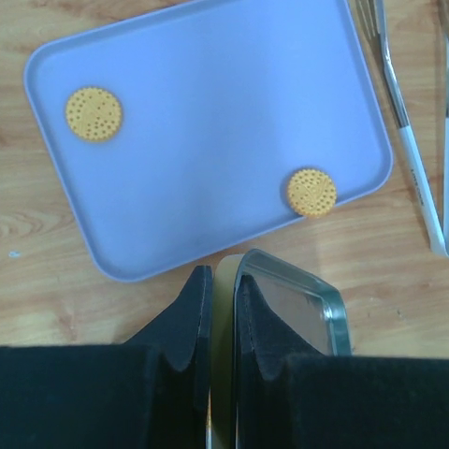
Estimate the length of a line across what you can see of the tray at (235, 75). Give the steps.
True span ~ 31.1 cm
Opposite edges: (58, 173), (367, 70)
Span in pixels = sqrt((367 - 58)**2 + (173 - 70)**2) = 326 px
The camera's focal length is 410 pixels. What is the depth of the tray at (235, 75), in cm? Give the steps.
Depth = focal length * true span / span in pixels = 410 * 31.1 / 326 = 39.1 cm
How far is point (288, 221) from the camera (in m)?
0.393
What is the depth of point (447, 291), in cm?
43.9
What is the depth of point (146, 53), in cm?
36.6
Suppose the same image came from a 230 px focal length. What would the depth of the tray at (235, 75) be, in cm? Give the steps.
Depth = focal length * true span / span in pixels = 230 * 31.1 / 326 = 21.9 cm
